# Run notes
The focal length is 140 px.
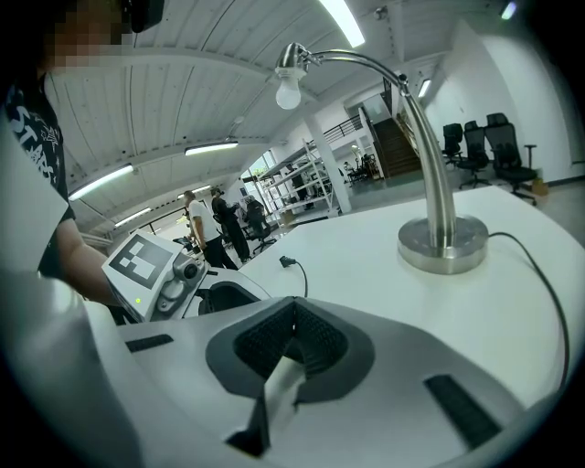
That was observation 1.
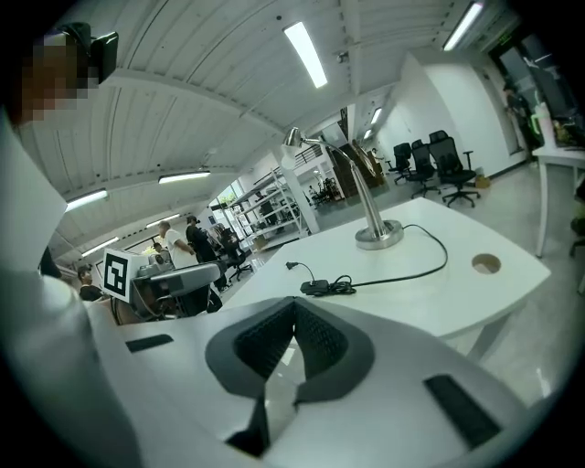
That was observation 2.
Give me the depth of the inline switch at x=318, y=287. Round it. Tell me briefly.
1 foot or so.
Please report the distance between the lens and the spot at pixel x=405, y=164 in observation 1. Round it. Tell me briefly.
Roughly 11 feet from the viewpoint.
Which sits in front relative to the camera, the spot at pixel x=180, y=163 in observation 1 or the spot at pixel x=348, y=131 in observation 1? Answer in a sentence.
That's the spot at pixel x=180, y=163 in observation 1.
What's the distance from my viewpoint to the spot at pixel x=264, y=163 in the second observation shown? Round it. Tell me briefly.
Estimated at 15 feet.
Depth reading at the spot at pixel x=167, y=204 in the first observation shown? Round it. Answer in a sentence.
The spot at pixel x=167, y=204 in the first observation shown sits about 13 feet away.
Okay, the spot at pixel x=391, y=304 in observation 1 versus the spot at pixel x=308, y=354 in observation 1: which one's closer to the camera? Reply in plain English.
The spot at pixel x=308, y=354 in observation 1, by the look of it.
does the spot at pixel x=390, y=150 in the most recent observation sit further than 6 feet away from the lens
Yes
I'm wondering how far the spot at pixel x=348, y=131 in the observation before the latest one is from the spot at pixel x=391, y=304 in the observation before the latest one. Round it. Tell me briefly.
Around 19 feet.
